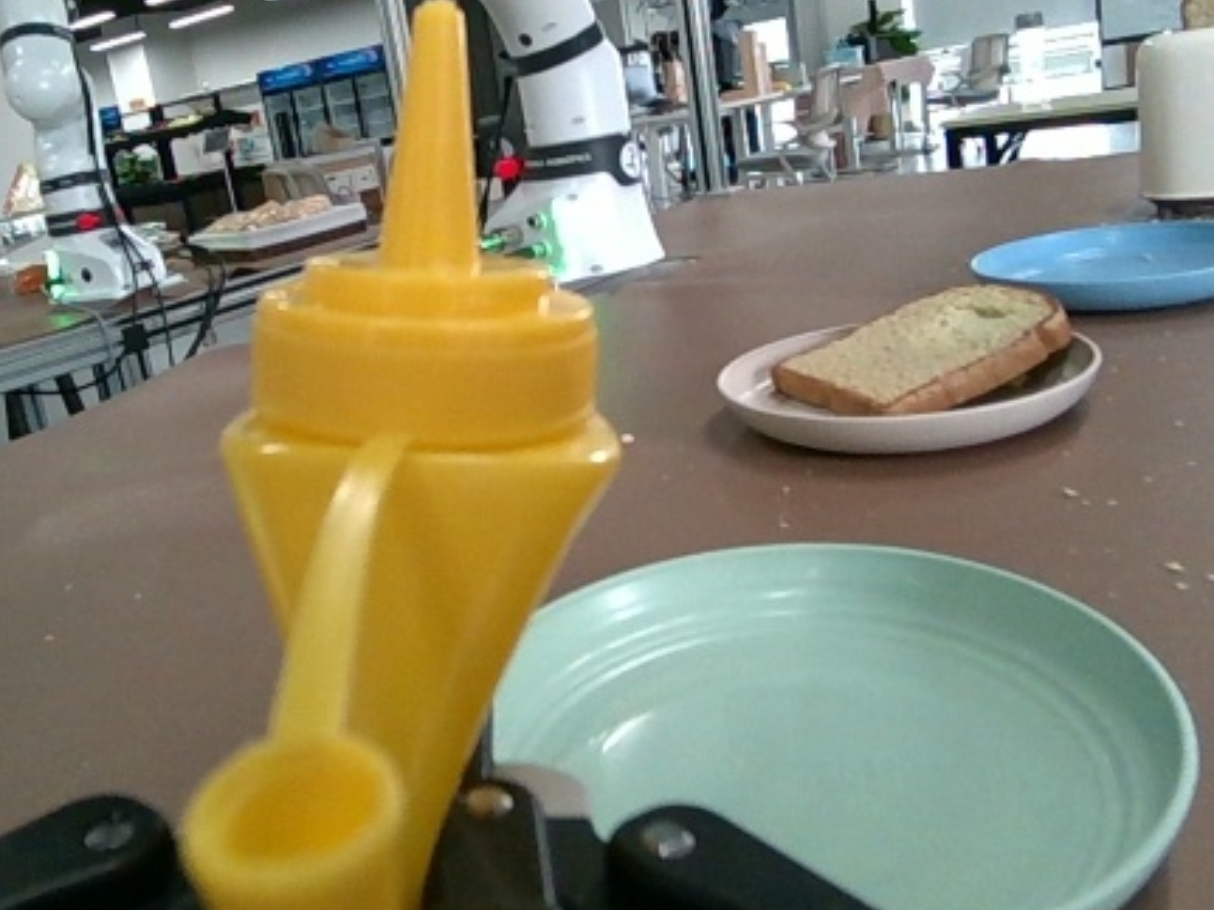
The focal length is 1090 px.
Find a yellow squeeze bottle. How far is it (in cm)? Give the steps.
Position in the image: (421, 460)
Endpoints: (223, 450), (549, 577)
Size in pixels = √((549 − 223)² + (577 − 450)²) = 350 px
Real size ≈ 3.9 cm
Depth = focal length × real size / size in pixels = 1090 × 3.9 / 350 = 12.1 cm
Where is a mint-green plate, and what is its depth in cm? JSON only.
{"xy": [939, 731], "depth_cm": 30.9}
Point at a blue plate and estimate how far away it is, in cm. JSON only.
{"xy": [1128, 257], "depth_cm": 83.6}
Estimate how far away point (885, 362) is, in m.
0.604
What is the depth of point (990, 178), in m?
1.428
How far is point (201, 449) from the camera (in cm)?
75.1
